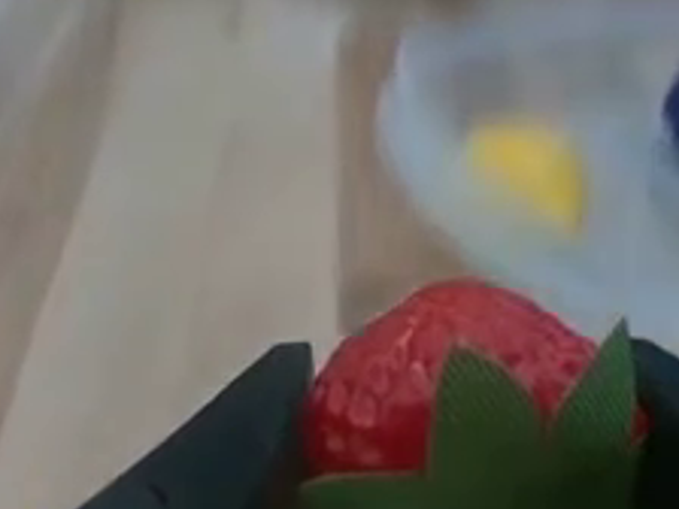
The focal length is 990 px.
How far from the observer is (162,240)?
32.0cm

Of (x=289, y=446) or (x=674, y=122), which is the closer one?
(x=289, y=446)

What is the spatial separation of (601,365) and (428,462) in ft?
0.058

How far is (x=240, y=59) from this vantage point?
420 millimetres

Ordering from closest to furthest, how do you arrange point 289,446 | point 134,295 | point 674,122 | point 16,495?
point 289,446 → point 16,495 → point 134,295 → point 674,122

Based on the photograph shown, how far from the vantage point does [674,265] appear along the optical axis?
1.023 ft

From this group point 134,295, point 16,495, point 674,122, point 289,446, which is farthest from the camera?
point 674,122

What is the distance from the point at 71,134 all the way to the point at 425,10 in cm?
18.4

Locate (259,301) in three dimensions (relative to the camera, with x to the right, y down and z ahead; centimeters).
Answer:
(-2.4, 1.4, 29.8)

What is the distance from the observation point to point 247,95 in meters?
0.396

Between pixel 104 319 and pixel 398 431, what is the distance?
217mm

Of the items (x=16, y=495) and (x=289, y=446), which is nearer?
(x=289, y=446)

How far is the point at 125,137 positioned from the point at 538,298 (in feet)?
0.592

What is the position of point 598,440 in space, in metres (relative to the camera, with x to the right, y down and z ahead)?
(0.023, 0.016, 0.087)

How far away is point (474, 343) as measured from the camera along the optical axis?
0.087m

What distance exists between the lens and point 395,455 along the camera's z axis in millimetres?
87

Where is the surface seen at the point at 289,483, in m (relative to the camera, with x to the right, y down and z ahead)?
(-0.004, 0.019, 0.083)

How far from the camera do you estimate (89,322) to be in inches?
11.40

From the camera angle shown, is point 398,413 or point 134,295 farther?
point 134,295

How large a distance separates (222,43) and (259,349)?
19.2 centimetres

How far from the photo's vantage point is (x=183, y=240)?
0.320 metres

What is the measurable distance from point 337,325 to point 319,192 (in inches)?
2.70

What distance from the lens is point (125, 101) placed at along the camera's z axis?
38.9cm
